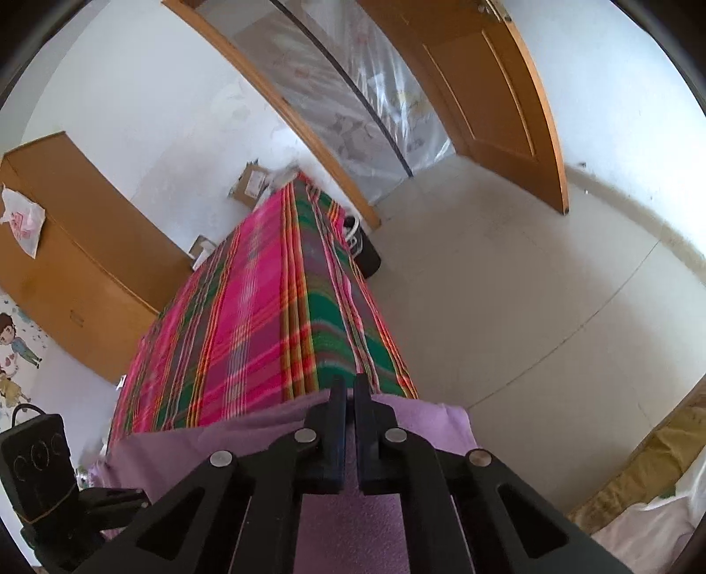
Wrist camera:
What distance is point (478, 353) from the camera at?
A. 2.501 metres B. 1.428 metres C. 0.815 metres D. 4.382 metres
C. 0.815 metres

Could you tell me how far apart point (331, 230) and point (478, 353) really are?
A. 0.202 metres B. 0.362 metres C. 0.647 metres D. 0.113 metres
C. 0.647 metres

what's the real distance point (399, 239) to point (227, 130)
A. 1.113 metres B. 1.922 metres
A. 1.113 metres

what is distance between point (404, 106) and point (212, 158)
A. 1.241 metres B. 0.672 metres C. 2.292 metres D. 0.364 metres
A. 1.241 metres

